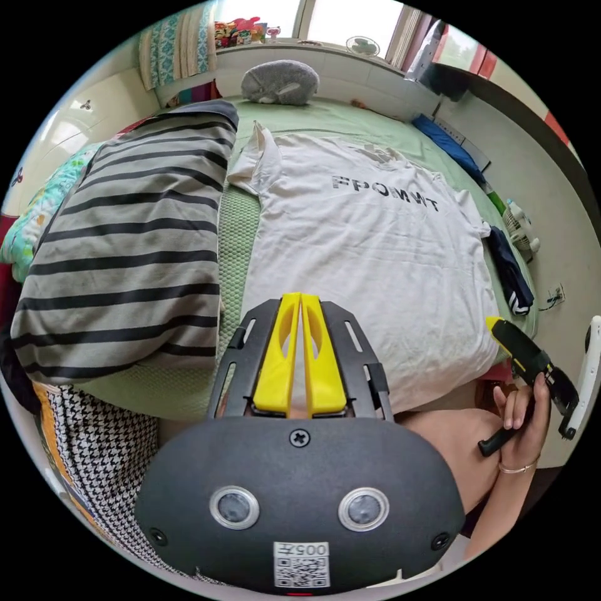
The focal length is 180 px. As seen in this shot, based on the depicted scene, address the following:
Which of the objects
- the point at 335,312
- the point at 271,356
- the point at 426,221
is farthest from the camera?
the point at 426,221

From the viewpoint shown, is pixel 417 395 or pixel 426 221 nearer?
pixel 417 395

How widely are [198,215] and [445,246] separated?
493 mm

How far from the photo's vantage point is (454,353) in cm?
25.8

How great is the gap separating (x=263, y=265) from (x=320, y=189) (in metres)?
0.220

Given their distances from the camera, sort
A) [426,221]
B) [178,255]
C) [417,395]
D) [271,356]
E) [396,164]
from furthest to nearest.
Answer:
[396,164] → [426,221] → [417,395] → [178,255] → [271,356]

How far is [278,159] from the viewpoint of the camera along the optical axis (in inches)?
12.75

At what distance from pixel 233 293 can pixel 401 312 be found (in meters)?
0.272

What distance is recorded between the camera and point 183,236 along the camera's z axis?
17.0 centimetres

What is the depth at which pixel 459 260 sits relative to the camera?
0.319m

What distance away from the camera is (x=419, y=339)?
255mm

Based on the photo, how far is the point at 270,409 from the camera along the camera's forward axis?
0.199 ft

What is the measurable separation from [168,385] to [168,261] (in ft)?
0.614

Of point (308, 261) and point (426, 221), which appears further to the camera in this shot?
point (426, 221)

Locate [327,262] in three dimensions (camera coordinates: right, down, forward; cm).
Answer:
(3.8, -6.7, 28.1)

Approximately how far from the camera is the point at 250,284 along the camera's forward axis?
0.844 feet

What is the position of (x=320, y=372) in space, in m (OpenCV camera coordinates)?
(0.008, 0.031, 0.074)

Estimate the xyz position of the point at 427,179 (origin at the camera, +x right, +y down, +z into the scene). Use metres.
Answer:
(0.431, -0.430, 0.424)

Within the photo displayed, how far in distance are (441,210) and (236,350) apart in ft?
1.948

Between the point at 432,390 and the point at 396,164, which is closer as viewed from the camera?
the point at 432,390

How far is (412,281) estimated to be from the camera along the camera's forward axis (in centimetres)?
28.9

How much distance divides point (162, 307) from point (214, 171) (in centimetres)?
20.1

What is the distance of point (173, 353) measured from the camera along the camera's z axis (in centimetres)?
17.4
